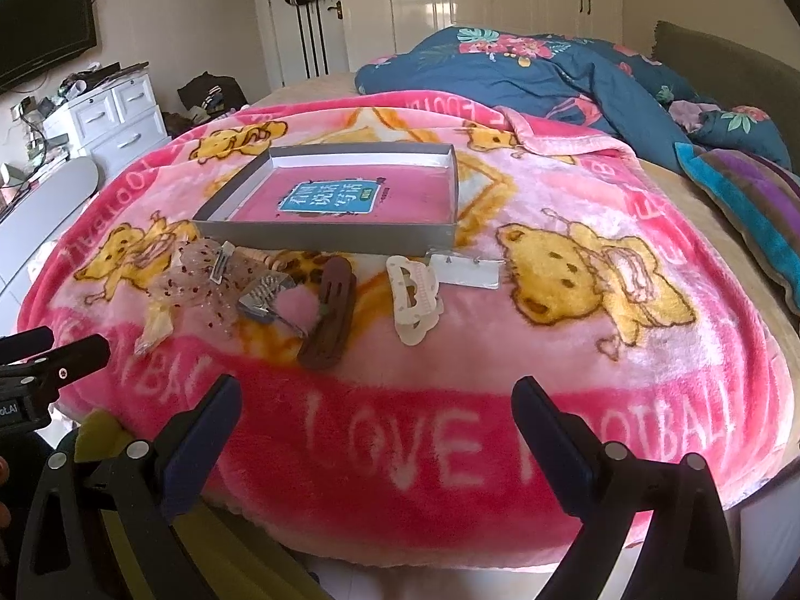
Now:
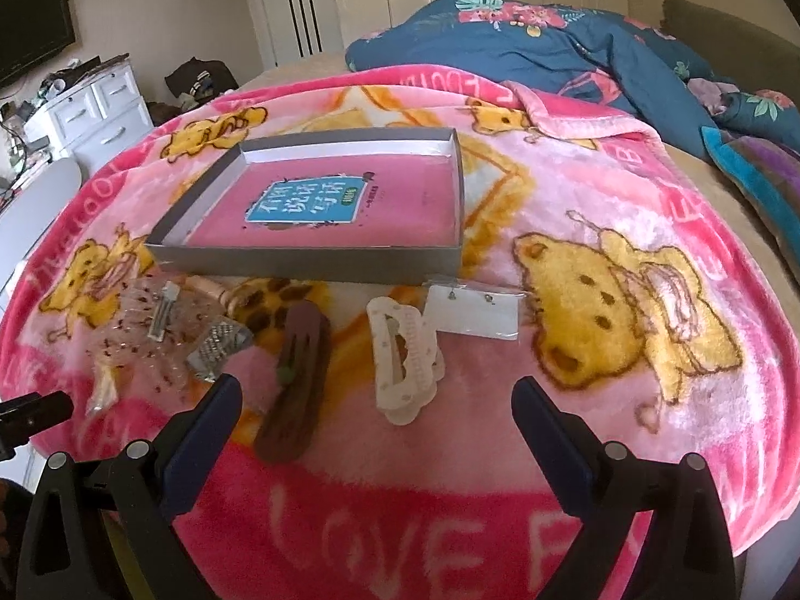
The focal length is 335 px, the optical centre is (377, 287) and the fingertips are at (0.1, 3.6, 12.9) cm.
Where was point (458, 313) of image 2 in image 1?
[453, 271]
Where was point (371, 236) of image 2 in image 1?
[385, 220]
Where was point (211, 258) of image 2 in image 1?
[253, 232]
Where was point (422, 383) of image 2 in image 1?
[428, 308]
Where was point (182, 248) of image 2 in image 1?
[228, 222]
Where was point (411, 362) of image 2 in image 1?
[419, 295]
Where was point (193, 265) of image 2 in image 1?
[237, 240]
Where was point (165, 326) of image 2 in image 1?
[222, 274]
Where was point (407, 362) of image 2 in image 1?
[416, 295]
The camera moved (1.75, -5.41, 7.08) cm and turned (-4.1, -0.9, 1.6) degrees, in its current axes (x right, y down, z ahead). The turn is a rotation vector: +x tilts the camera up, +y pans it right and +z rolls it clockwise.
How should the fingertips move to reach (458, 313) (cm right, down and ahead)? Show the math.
Match in image 1: (453, 271)
Lens distortion: small
With the camera's turn undone = (453, 271) rotated by (4.1, 0.9, -1.6) degrees = (458, 245)
Parallax in y = 245 - 313 = -68 px
Pixels from centre = 245 - 287 = -42 px
Depth = (focal length * move down - pixels from centre * move ahead) / parallax = (335 * (-5.41) - (-42) * 7.08) / (-68) = (-1812.35 - (-297.36)) / (-68) = -1514.99 / (-68) = 22.3 cm
Right of the camera ~ 5.5 cm
Down from the camera ~ 1.8 cm
Offset = (right, down, depth) - fingertips = (5.5, 1.8, 22.3) - (0.1, 3.6, 12.9) = (5.4, -1.8, 9.4) cm
Between the fingers? no
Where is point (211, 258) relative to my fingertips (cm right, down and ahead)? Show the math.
Match in image 1: (253, 232)
Lens distortion: small
With the camera's turn undone = (253, 232) rotated by (4.1, 0.9, -1.6) degrees = (255, 211)
Parallax in y = 211 - 258 = -47 px
Pixels from centre = 211 - 287 = -76 px
Depth = (focal length * move down - pixels from centre * move ahead) / parallax = (335 * (-5.41) - (-76) * 7.08) / (-47) = (-1812.35 - (-538.08)) / (-47) = -1274.27 / (-47) = 27.1 cm
Right of the camera ~ -14.8 cm
Down from the camera ~ -2.6 cm
Offset = (right, down, depth) - fingertips = (-14.8, -2.6, 27.1) - (0.1, 3.6, 12.9) = (-14.9, -6.2, 14.2) cm
Between the fingers? no
